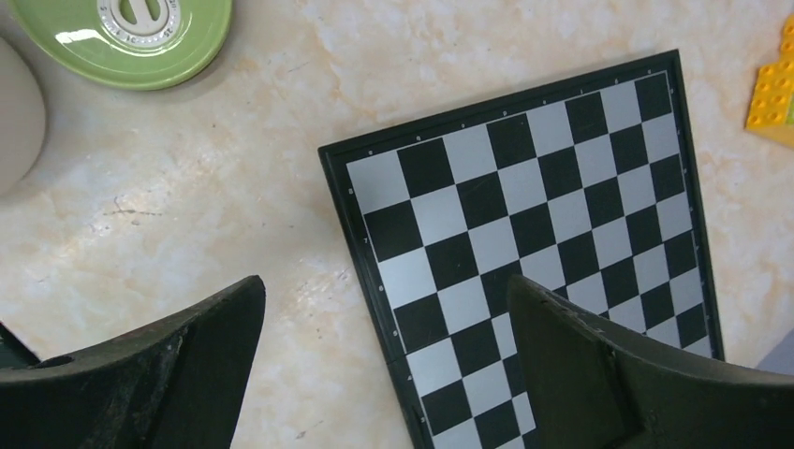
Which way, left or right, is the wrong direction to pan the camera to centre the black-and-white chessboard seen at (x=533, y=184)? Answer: left
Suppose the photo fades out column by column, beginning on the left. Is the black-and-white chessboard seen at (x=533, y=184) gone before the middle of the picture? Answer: no
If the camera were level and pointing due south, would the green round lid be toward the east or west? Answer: east
